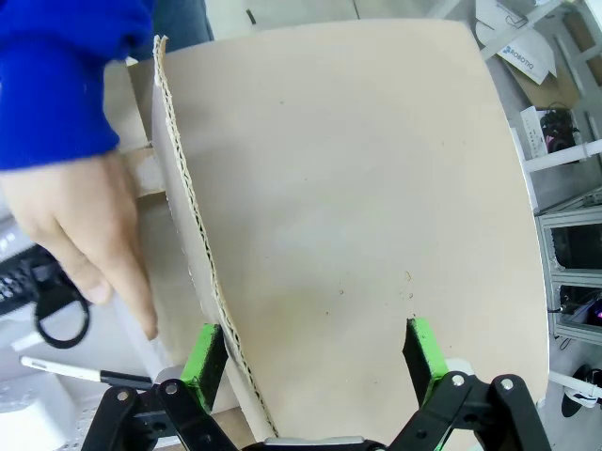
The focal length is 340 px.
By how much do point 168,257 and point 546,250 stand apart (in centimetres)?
177.2

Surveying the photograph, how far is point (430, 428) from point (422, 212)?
1.042 feet

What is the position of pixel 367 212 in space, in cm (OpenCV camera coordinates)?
(6.9, -2.2, 35.7)

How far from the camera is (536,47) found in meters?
1.326

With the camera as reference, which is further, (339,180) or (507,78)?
(507,78)

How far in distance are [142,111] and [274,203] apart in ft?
0.573

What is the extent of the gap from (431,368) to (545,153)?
165.6 cm

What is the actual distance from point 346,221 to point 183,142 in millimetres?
188

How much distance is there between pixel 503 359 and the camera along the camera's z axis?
38.6 cm

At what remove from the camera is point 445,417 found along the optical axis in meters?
0.081

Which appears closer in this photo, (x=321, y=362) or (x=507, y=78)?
(x=321, y=362)

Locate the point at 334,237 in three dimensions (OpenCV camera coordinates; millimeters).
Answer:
(33, 3, 350)

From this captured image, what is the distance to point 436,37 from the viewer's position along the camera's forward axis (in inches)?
15.20

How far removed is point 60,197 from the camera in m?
0.165

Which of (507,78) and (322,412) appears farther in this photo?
(507,78)

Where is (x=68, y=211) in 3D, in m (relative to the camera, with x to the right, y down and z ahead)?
(-0.140, -0.013, 0.170)

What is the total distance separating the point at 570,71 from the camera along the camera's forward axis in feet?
4.700

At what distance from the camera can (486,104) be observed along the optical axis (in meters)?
0.394

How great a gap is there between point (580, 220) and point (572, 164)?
50.8cm

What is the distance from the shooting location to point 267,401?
0.332 m

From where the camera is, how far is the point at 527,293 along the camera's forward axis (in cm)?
39.4
